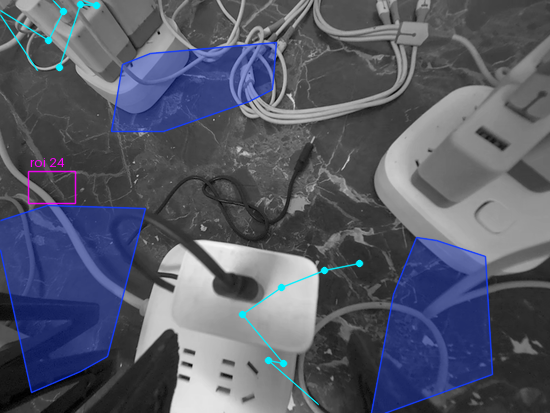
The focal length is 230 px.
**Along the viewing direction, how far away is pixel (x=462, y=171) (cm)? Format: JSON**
{"estimate_cm": 11.4}

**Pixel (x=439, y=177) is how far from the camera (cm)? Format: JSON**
{"estimate_cm": 12.7}

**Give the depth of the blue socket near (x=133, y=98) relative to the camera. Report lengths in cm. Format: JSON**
{"estimate_cm": 21.8}

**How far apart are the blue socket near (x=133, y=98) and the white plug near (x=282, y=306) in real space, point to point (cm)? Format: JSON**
{"estimate_cm": 23.5}

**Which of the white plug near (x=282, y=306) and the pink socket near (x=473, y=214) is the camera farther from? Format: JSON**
{"estimate": "pink socket"}

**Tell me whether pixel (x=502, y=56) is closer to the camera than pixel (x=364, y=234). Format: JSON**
{"estimate": false}

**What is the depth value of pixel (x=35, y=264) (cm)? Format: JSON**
{"estimate_cm": 20.1}

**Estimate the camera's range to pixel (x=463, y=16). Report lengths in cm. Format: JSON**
{"estimate_cm": 22.3}

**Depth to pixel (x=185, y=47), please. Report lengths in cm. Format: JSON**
{"estimate_cm": 23.9}

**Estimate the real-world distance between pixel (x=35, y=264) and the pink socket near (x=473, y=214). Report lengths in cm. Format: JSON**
{"estimate_cm": 34.4}

